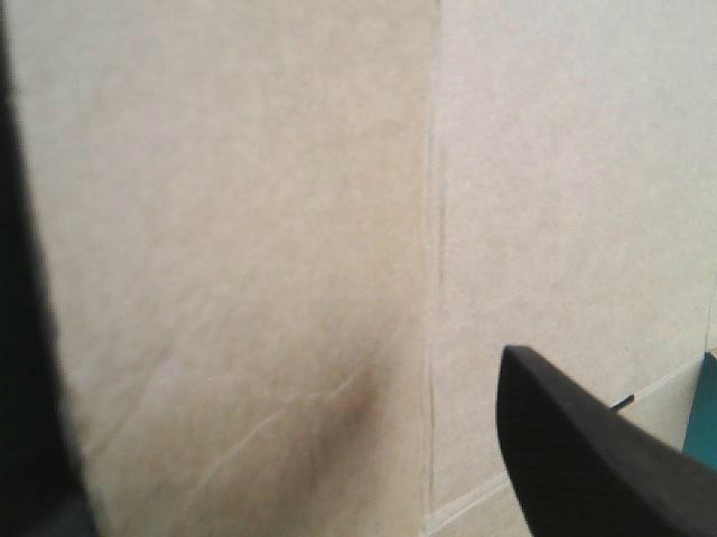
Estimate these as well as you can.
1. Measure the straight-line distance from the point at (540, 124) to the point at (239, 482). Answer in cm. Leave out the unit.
13.1
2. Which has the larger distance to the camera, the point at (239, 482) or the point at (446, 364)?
point at (446, 364)
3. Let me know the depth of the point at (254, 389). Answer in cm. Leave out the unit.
13.5
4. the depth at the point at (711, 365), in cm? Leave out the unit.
28.0
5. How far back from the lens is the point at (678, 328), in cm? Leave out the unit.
25.7
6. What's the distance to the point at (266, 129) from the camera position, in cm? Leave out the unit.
12.0
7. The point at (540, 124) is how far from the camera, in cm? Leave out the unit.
16.8
